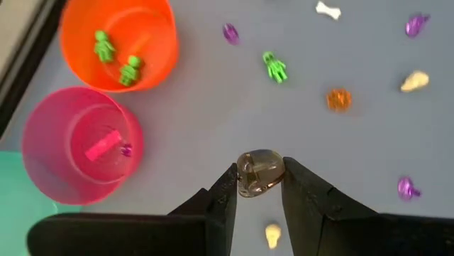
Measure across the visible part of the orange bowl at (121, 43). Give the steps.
Real span: about 11.6 cm
Opposite edges: (61, 46), (178, 46)
Span in pixels = 178 - 61 = 117 px
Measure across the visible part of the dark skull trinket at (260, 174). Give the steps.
Real span: about 1.9 cm
Opposite edges: (260, 149), (261, 193)
Span in pixels = sqrt((261 - 260)^2 + (193 - 149)^2) = 44 px
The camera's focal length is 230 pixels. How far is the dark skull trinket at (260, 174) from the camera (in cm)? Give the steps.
Distance from the camera = focal length * real span / span in pixels = 230 * 1.9 / 44 = 9.9 cm
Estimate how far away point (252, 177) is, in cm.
9.7
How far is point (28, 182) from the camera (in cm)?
25.8
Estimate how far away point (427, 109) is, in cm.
23.7
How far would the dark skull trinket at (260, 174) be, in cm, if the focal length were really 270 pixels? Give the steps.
Distance from the camera = focal length * real span / span in pixels = 270 * 1.9 / 44 = 11.7 cm
